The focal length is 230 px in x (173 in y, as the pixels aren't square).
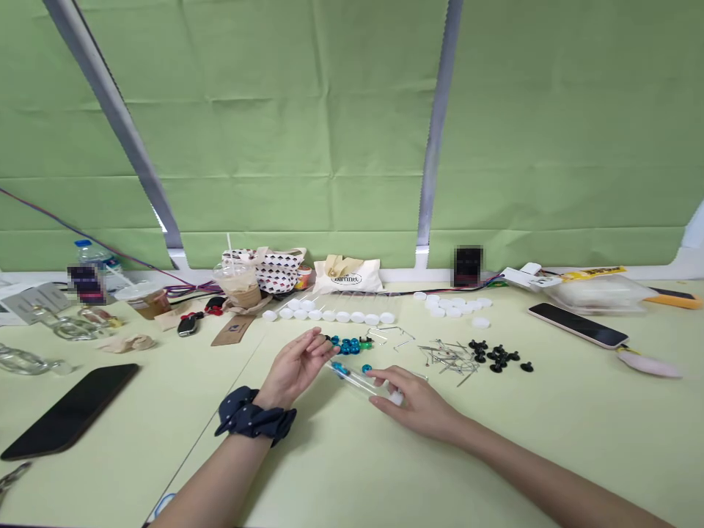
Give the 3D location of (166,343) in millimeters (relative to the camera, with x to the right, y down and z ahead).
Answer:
(-419, 237, 539)

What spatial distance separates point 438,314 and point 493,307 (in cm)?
15.2

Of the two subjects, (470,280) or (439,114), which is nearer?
(439,114)

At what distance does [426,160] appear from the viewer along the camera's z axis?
591 millimetres

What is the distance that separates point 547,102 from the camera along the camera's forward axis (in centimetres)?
45.2

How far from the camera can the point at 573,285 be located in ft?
1.836

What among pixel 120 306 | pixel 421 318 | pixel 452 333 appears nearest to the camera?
pixel 452 333

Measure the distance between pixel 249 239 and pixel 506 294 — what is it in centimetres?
77.5

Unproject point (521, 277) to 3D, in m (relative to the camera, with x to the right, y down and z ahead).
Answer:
(0.469, 0.050, 0.628)

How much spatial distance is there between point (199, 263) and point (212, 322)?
0.877ft

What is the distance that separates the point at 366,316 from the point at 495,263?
0.438 metres

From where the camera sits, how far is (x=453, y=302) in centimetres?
61.0

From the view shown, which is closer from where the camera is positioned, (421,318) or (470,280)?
(421,318)

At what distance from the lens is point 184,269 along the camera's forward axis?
0.787m

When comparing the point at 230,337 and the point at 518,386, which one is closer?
the point at 518,386

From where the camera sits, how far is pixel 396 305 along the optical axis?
1.996ft

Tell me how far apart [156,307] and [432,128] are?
2.941 ft

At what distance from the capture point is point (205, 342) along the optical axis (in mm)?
529

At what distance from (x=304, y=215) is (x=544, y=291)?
0.718m

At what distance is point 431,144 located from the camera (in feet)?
1.866

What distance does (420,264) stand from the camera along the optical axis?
699 mm

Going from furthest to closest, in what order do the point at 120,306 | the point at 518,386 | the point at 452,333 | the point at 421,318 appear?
the point at 120,306 > the point at 421,318 > the point at 452,333 > the point at 518,386

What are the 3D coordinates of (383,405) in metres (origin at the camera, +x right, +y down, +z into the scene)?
(0.042, 0.248, 0.305)
